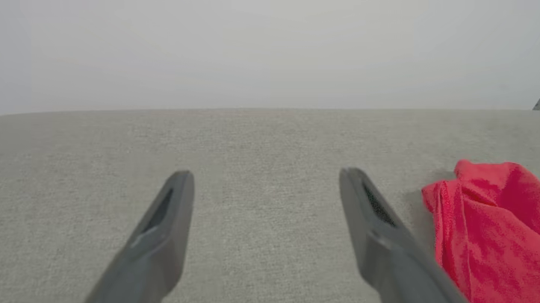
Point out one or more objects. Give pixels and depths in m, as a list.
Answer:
- garment [538, 269]: 0.241 m

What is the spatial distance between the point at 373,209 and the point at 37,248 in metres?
0.276

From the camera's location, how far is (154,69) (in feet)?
1.728

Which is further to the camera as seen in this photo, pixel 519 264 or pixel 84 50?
pixel 84 50

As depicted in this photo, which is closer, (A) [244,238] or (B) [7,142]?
(A) [244,238]

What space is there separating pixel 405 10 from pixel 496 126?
0.230 m

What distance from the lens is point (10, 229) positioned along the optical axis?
284mm

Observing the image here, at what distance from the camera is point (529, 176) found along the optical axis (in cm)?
30.9

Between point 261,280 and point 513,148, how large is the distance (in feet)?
1.007

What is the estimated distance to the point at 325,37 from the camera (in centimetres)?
54.4

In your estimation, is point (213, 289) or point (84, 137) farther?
point (84, 137)

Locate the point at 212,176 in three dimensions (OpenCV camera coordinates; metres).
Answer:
(-0.052, 0.022, 0.334)

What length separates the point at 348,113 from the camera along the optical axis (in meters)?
0.423

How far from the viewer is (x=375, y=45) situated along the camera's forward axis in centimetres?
57.4

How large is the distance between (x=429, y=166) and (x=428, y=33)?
31.7 cm

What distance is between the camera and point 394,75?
622 mm

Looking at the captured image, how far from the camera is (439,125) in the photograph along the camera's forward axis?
41.2 cm

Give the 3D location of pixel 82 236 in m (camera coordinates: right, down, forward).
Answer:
(-0.144, 0.065, 0.283)
